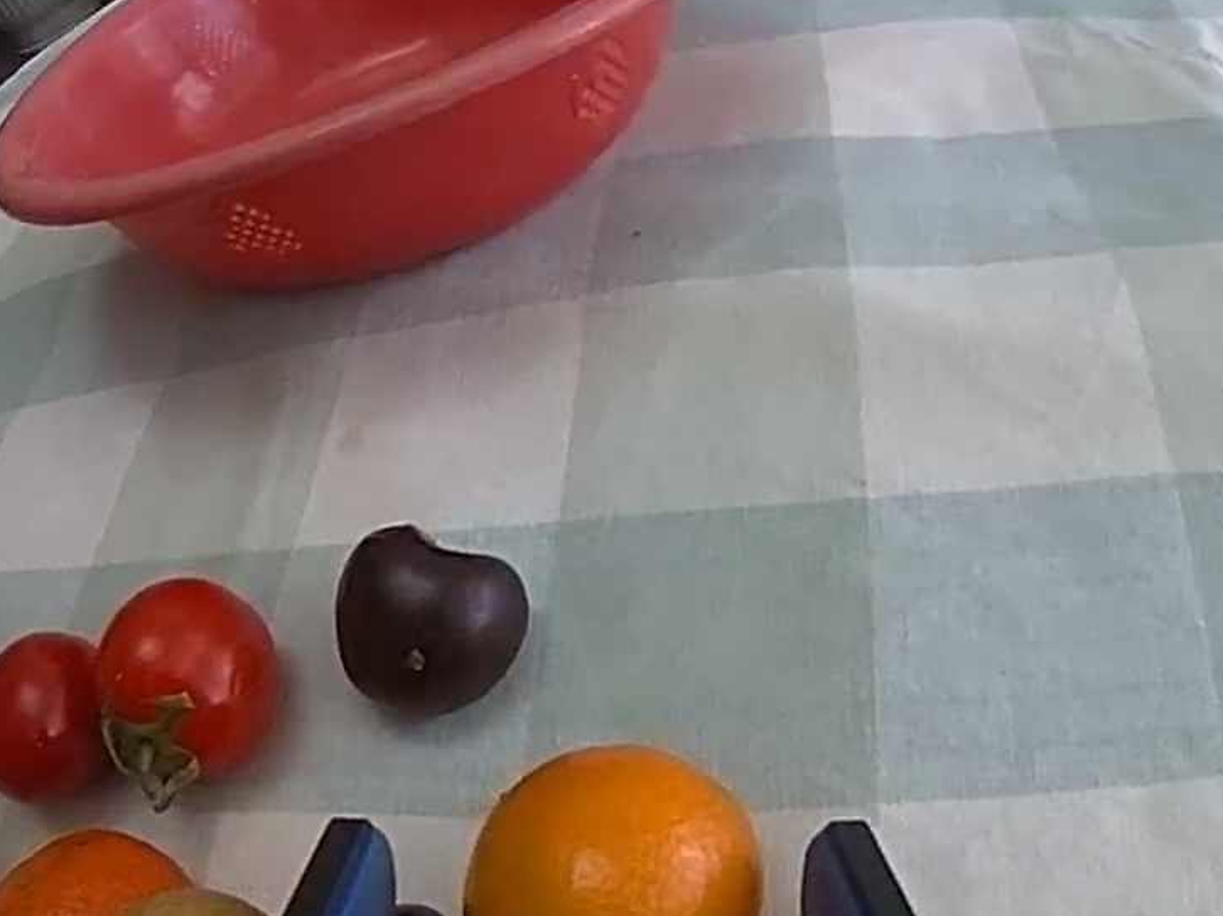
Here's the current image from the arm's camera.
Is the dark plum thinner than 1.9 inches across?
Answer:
yes
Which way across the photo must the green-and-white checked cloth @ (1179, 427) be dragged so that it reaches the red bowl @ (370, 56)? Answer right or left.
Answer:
left
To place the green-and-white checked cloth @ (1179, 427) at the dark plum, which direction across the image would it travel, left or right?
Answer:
left
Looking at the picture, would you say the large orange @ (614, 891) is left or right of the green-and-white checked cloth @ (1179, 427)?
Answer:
left
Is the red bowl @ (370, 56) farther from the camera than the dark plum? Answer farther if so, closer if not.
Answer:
farther
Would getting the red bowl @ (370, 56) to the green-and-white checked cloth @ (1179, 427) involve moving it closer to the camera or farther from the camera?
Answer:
closer
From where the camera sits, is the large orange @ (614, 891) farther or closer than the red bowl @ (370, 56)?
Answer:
closer
